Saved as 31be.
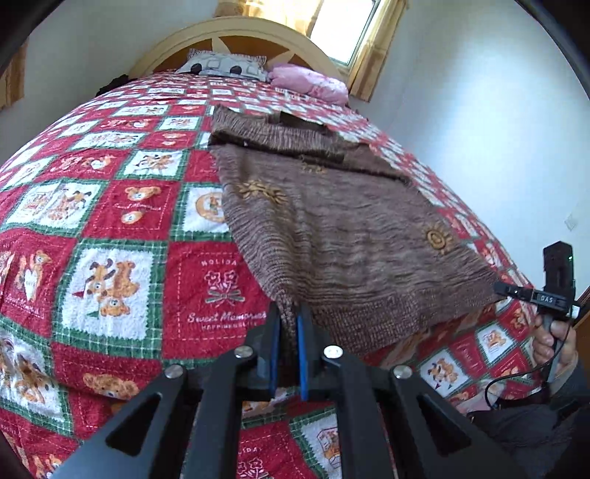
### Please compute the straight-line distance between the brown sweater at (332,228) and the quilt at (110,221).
22.7 cm

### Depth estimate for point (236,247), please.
18.8 cm

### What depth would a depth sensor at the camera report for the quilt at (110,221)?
16.1 cm

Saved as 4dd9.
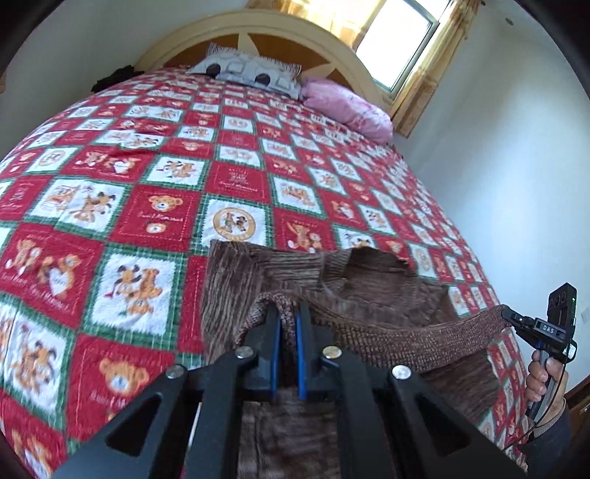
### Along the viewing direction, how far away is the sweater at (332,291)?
24.6 cm

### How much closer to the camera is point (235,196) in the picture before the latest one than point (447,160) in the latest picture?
135.3 cm

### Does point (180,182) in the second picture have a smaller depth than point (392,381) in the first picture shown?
No

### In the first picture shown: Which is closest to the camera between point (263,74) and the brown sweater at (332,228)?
The brown sweater at (332,228)

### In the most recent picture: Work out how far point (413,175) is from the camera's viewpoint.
99.1 cm

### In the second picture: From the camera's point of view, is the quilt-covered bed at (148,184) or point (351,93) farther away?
Point (351,93)

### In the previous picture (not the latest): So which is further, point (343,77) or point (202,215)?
Point (343,77)

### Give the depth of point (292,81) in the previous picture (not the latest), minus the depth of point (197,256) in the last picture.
96.7 cm

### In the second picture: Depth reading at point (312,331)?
9.3 cm

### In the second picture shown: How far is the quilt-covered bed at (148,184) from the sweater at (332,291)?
26.5 cm

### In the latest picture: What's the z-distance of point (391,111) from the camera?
134.2 cm

